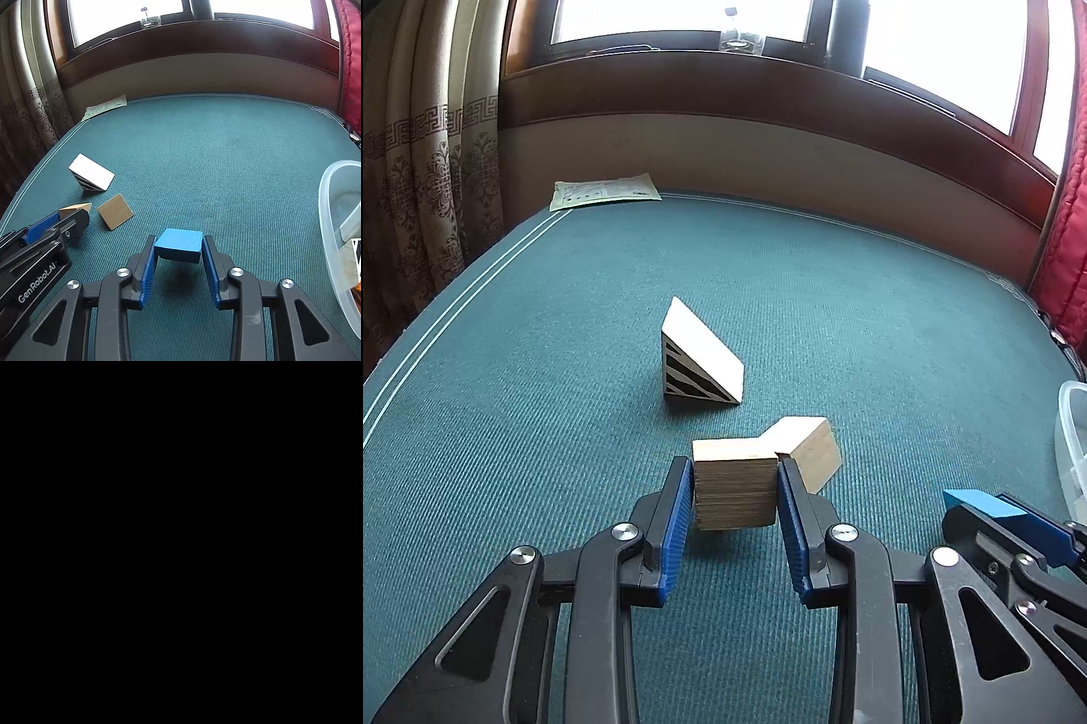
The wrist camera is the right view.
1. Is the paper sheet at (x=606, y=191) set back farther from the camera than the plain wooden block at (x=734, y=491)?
yes
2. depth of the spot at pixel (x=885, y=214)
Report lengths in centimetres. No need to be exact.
48
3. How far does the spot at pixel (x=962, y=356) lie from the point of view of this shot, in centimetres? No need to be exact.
25
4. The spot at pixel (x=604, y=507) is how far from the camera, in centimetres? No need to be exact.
13
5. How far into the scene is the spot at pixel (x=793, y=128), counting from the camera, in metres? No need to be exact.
0.42
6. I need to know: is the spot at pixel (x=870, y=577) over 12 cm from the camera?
no
